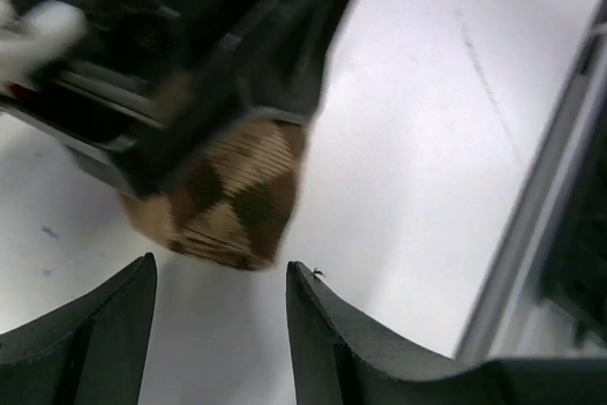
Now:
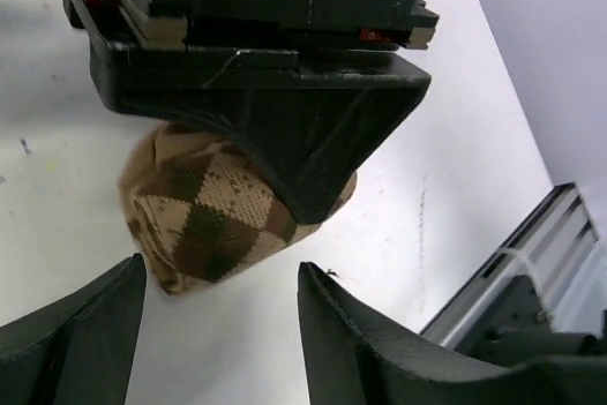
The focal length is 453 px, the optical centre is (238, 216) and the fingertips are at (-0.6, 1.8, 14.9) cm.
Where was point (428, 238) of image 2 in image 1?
[493, 75]
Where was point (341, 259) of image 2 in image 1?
[400, 155]
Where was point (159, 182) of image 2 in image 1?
[183, 205]
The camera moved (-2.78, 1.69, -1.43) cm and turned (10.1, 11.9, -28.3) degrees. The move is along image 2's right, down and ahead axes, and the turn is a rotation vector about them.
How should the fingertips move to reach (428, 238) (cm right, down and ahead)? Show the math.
Same point in image 1: (493, 75)
Lens distortion: small
With the camera's turn undone = (493, 75) rotated by (-10.1, -11.9, 28.3) degrees = (394, 265)
Shift in x = 394 - 428 = -34 px
Pixels from centre = 394 - 238 = 156 px
Depth = (focal length * move right - pixels from centre * move ahead) / shift = (453 * (-2.78) - 156 * (-1.43)) / (-34) = (-1259.34 - (-223.08)) / (-34) = -1036.26 / (-34) = 30.5 cm
Right of the camera = (x - centre x) * depth / focal length = (428 - 238) * 30.5 / 453 = 12.8 cm
Down from the camera = (y - centre y) * depth / focal length = (238 - 216) * 30.5 / 453 = 1.5 cm
Offset = (right, down, depth) - fingertips = (12.8, 1.5, 30.5) - (-0.6, 1.8, 14.9) = (13.4, -0.3, 15.6) cm
Between the fingers? no
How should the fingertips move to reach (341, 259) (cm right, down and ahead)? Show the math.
Same point in image 1: (400, 155)
Lens distortion: small
With the camera's turn undone = (400, 155) rotated by (-10.1, -11.9, 28.3) degrees = (294, 291)
Shift in x = 294 - 341 = -47 px
Pixels from centre = 294 - 238 = 56 px
Depth = (focal length * move right - pixels from centre * move ahead) / shift = (453 * (-2.78) - 56 * (-1.43)) / (-47) = (-1259.34 - (-80.08)) / (-47) = -1179.26 / (-47) = 25.1 cm
Right of the camera = (x - centre x) * depth / focal length = (341 - 238) * 25.1 / 453 = 5.7 cm
Down from the camera = (y - centre y) * depth / focal length = (259 - 216) * 25.1 / 453 = 2.4 cm
Offset = (right, down, depth) - fingertips = (5.7, 2.4, 25.1) - (-0.6, 1.8, 14.9) = (6.3, 0.6, 10.2) cm
Between the fingers? no
